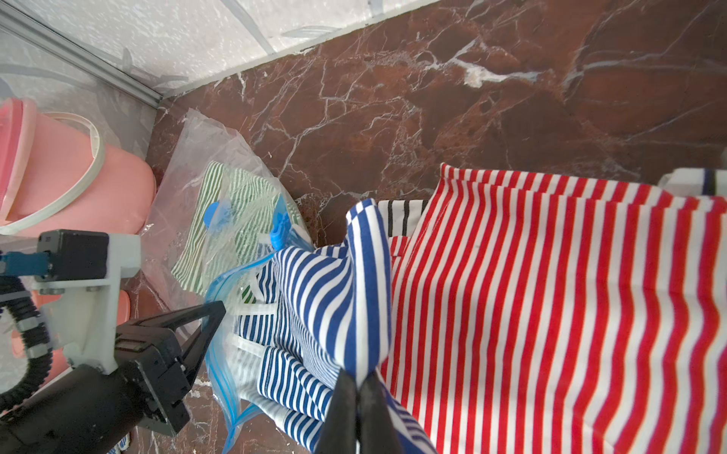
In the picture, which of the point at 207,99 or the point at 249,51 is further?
the point at 207,99

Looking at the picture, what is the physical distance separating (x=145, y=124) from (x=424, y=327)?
0.762 m

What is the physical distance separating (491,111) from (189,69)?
23.21 inches

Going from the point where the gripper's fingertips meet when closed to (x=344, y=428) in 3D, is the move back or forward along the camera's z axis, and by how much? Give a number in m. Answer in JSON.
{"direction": "back", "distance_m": 0.031}

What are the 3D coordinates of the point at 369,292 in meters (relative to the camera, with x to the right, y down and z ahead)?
(0.005, 0.021, 0.091)

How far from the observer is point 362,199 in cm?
29.4

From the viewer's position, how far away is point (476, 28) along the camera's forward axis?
266 millimetres

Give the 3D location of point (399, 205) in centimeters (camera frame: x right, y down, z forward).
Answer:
(4.3, -2.1, 24.8)

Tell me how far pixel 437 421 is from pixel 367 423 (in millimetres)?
153

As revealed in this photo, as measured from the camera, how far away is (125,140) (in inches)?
23.39

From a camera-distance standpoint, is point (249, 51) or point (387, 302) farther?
point (249, 51)

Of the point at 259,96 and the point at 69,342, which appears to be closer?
the point at 69,342

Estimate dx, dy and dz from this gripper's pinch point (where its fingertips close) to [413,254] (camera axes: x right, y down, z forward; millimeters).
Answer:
(48, -31, 116)

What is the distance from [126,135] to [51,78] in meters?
0.135

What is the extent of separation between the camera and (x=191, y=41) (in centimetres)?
45.9

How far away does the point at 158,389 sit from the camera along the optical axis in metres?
0.174

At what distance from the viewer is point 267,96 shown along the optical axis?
1.341 feet

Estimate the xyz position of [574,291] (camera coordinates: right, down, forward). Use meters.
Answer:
(0.139, 0.037, 0.161)

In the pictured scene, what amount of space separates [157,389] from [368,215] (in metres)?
0.194

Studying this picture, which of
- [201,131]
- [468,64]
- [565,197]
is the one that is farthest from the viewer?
[201,131]

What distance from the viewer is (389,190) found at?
0.917 feet

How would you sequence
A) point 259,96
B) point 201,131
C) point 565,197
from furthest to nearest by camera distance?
1. point 201,131
2. point 259,96
3. point 565,197

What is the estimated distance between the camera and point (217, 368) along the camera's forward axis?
0.890 feet

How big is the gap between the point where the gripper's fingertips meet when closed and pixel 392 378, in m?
0.125

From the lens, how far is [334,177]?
0.317 metres

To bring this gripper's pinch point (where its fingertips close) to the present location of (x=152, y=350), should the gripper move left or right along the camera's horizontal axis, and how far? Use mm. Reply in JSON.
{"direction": "left", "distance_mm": 140}

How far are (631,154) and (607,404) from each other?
0.166 meters
